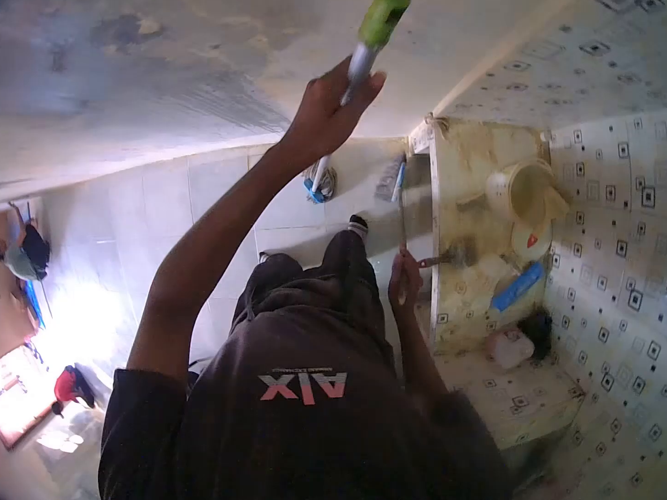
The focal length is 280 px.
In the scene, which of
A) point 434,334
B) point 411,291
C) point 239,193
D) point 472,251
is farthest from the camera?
point 434,334

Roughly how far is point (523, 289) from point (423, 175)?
733mm

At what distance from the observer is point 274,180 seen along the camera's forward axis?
0.294 metres

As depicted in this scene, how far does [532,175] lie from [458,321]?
0.567m

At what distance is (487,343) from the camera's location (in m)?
0.899

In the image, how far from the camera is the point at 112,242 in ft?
6.231

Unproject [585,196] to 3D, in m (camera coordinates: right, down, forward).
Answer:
(0.745, -0.151, 0.569)

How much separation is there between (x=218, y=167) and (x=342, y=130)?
150.2 cm

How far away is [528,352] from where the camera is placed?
72.5 centimetres

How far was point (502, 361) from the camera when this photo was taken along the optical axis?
0.788m

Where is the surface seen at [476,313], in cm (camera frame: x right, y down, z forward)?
(51.1, 23.6, 90.1)

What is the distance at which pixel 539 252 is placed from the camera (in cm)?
80.4

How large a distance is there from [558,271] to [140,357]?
113.4 cm

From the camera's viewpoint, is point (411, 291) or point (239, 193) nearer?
point (239, 193)

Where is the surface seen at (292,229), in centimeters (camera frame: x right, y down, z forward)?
(-22.4, -10.8, 152.4)

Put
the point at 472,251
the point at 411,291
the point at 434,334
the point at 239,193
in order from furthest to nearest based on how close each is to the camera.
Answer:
the point at 434,334
the point at 472,251
the point at 411,291
the point at 239,193

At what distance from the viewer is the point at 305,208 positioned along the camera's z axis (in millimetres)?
1459

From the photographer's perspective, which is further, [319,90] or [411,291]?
[411,291]

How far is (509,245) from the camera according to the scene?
82.4 cm

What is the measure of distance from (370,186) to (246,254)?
2.587ft

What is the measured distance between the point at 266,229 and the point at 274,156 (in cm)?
125.8

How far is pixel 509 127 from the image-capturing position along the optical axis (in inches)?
29.00
